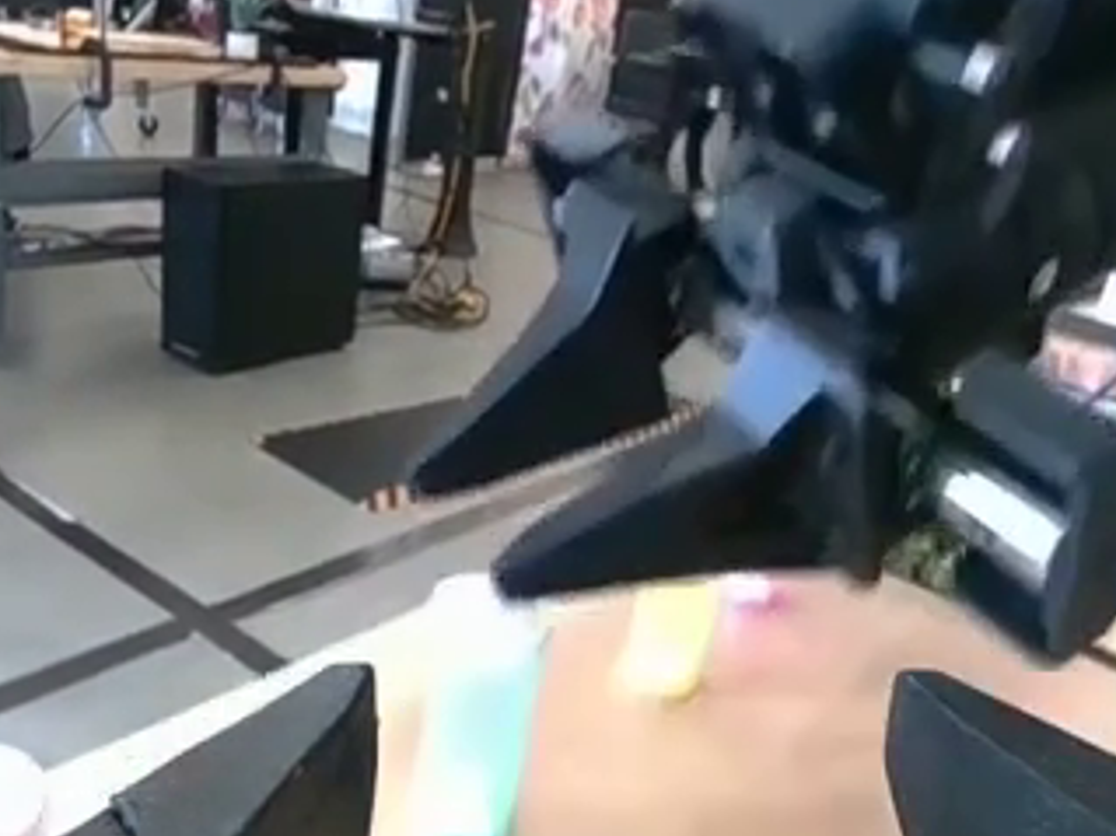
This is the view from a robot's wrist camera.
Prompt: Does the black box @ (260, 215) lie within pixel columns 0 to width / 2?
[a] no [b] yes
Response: b

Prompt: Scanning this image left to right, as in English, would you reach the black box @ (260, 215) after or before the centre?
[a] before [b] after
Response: a

